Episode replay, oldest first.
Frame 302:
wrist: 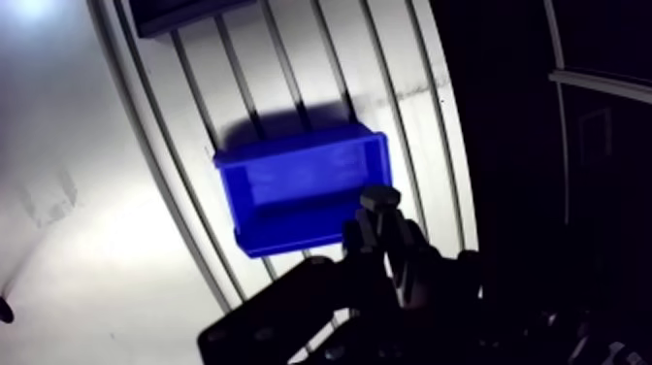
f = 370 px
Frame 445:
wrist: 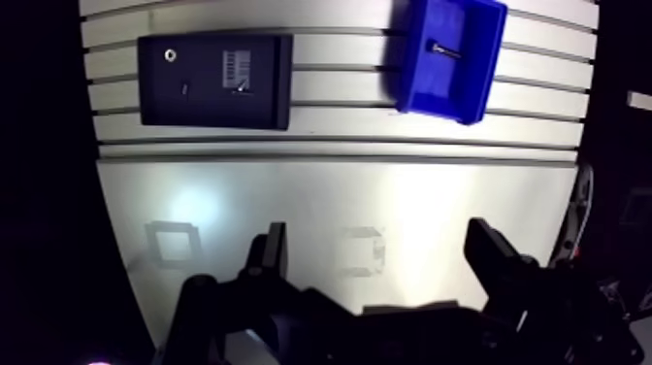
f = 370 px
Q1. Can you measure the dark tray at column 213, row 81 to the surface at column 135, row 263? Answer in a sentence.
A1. distance from the dark tray at column 213, row 81 to the surface at column 135, row 263 is roughly 0.362m

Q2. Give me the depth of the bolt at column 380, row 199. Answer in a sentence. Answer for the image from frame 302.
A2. Relative to the camera, the bolt at column 380, row 199 sits at a depth of 0.169m.

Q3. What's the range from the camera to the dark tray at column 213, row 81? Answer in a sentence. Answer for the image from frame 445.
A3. From where the picture was taken, the dark tray at column 213, row 81 is about 0.478m away.

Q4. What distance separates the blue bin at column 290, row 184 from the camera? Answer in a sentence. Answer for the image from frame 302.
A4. The blue bin at column 290, row 184 lies at roughly 0.420m from the camera.

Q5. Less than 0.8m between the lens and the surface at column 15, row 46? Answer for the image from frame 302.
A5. Yes

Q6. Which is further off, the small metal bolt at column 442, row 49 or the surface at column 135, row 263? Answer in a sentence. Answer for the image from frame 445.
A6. Of the small metal bolt at column 442, row 49 and the surface at column 135, row 263, the more distant from the viewpoint is the surface at column 135, row 263.

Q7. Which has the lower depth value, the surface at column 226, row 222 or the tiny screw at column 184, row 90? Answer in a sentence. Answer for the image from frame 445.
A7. Of the surface at column 226, row 222 and the tiny screw at column 184, row 90, the one in front from the camera's view is the tiny screw at column 184, row 90.

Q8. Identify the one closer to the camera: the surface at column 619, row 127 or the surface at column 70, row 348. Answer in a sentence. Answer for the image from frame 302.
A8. When the surface at column 619, row 127 and the surface at column 70, row 348 are compared by distance to the camera, the closer is the surface at column 70, row 348.

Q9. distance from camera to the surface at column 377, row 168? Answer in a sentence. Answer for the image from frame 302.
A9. Looking through the camera, the surface at column 377, row 168 is about 0.375m away.

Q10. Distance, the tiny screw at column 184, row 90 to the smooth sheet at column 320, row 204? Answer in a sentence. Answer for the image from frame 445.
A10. Measured point to point, the tiny screw at column 184, row 90 and the smooth sheet at column 320, row 204 are 0.256m apart.

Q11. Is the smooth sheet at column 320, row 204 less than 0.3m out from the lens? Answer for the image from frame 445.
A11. No

